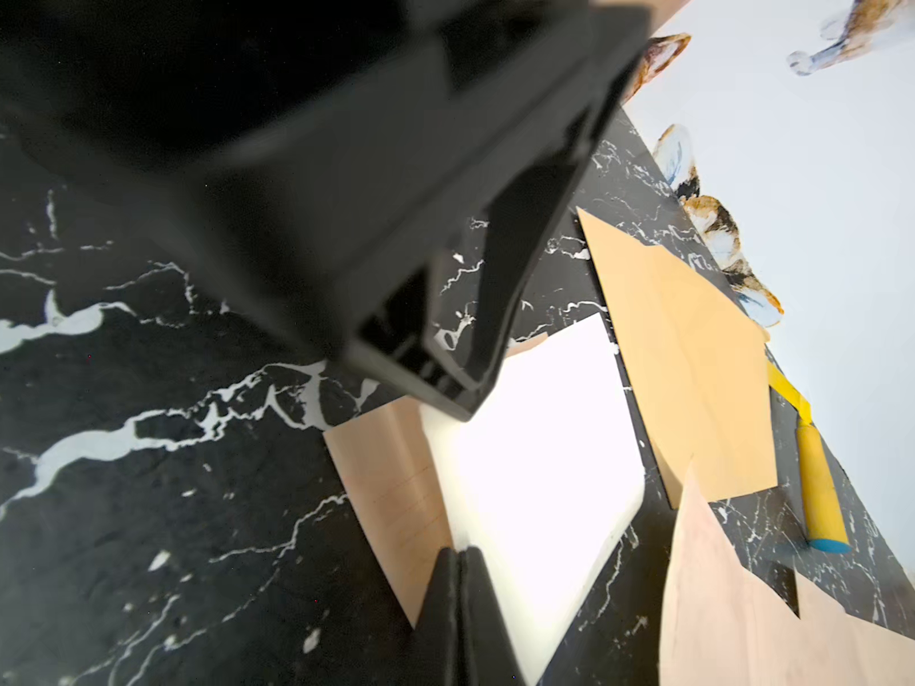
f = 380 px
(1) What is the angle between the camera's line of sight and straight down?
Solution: 44°
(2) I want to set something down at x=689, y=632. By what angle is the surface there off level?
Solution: 8°
